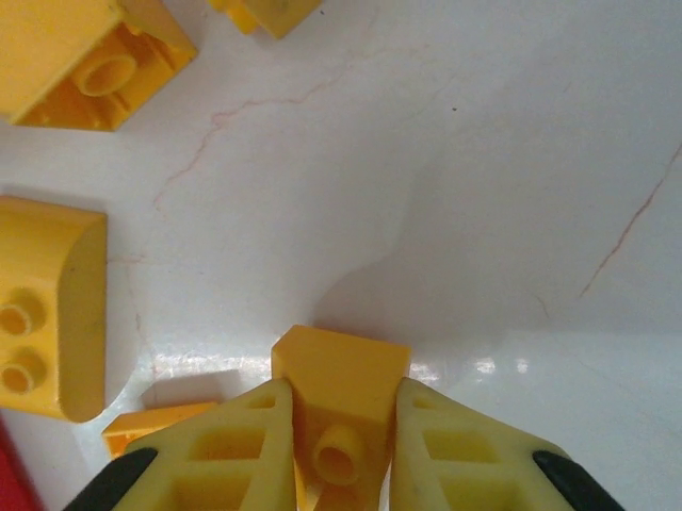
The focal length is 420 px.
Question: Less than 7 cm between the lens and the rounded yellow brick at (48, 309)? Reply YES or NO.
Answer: NO

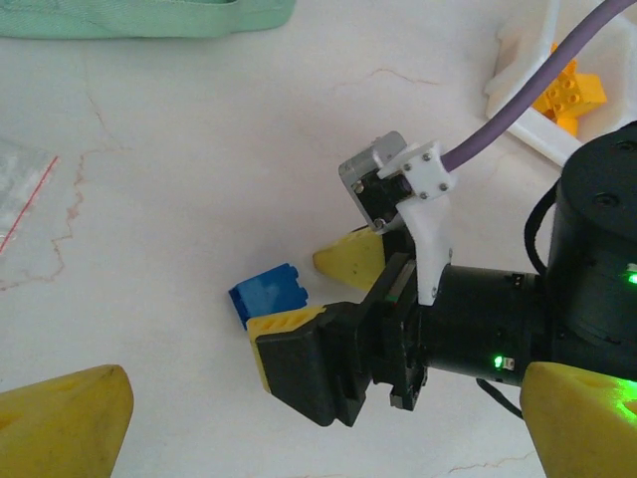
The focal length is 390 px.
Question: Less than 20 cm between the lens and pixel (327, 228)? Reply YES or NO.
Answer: NO

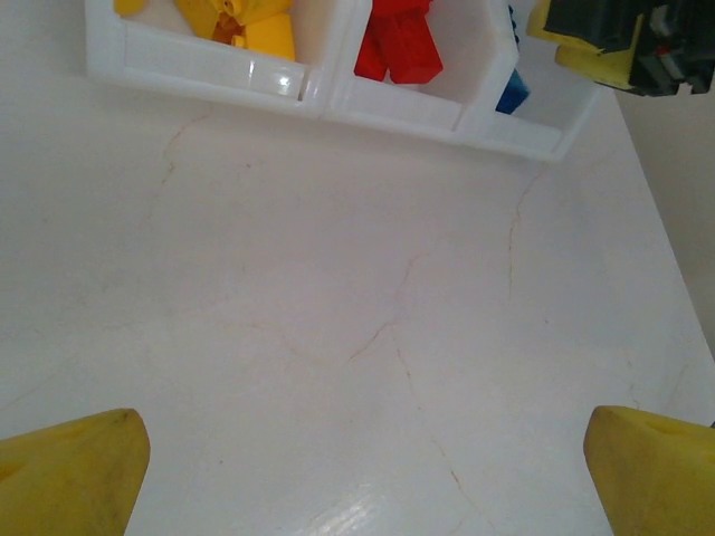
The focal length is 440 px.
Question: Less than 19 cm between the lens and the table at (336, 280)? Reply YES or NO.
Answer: NO

